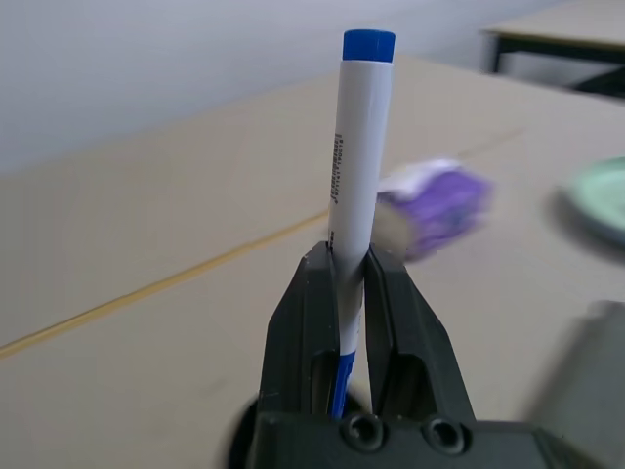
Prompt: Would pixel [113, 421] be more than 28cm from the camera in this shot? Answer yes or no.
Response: Yes.

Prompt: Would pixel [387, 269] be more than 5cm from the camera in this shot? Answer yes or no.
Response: Yes.

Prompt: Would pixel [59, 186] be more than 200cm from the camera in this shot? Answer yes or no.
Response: No.

